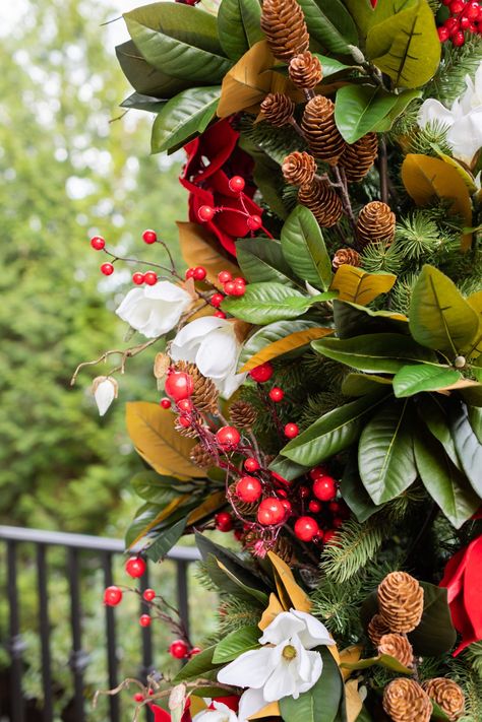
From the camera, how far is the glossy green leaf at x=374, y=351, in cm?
Somewhere near 85.2 cm.
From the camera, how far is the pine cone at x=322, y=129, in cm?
Somewhere near 88.1 cm.
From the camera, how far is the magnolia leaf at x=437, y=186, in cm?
Somewhere near 91.1 cm.
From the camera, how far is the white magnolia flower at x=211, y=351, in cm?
Somewhere near 92.6 cm.
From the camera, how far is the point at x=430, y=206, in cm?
Somewhere near 93.2 cm.
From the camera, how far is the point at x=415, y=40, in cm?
Somewhere near 84.0 cm.
